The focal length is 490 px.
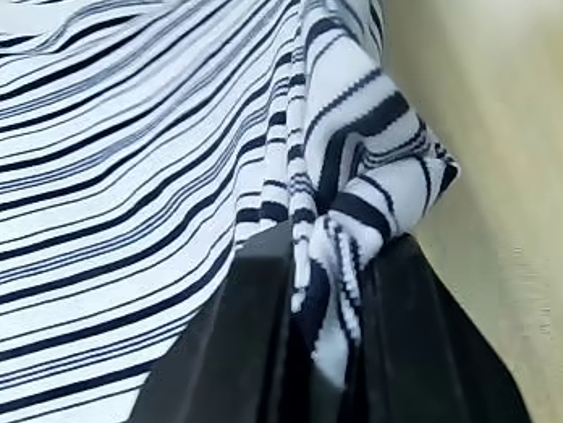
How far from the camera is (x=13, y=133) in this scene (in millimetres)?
214

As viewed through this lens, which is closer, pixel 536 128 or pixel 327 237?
pixel 327 237

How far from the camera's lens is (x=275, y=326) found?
6.2 cm

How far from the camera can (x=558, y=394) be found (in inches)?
5.30

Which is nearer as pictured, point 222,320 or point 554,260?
point 222,320

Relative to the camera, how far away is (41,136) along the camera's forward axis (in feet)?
0.687

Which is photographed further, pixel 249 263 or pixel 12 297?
pixel 12 297

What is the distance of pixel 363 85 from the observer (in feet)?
0.271

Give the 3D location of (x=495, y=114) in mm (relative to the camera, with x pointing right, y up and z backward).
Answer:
(82, 37, -178)

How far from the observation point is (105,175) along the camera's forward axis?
19.4 centimetres

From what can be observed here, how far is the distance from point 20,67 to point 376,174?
202 mm

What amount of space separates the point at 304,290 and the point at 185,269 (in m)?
0.106

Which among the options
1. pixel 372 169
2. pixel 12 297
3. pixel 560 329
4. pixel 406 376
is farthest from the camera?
pixel 12 297

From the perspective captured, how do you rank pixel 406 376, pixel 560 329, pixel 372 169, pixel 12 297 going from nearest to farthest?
pixel 406 376, pixel 372 169, pixel 560 329, pixel 12 297

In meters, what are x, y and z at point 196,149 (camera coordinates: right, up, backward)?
(-0.030, 0.022, -0.182)

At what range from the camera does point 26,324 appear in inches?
7.01

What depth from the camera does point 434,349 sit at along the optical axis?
0.193 ft

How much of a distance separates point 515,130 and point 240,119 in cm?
10.3

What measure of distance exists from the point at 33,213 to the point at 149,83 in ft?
0.217

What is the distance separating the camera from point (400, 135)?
8.2cm

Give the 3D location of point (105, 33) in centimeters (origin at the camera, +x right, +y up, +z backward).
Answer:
(-7.5, 7.7, -22.4)

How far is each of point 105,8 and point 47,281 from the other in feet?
0.402
